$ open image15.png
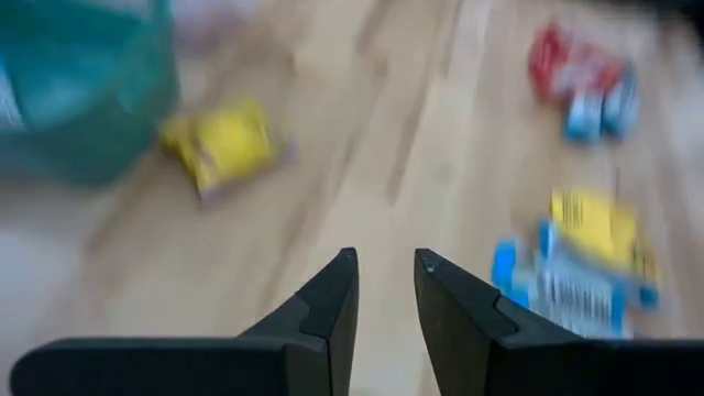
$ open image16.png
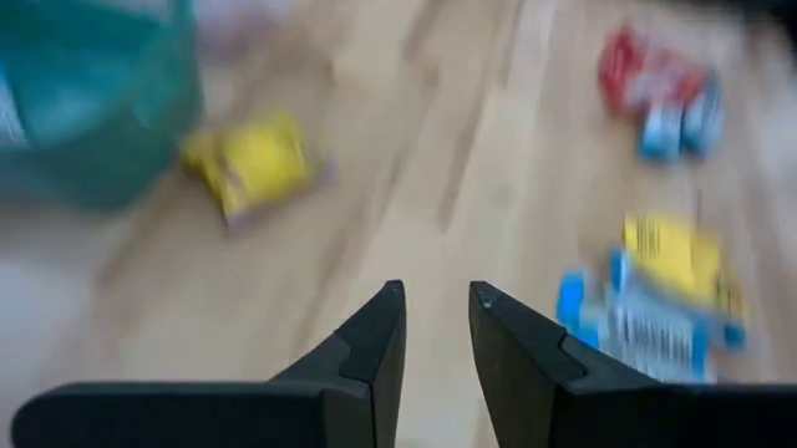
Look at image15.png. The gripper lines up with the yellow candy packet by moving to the left.
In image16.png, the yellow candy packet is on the left.
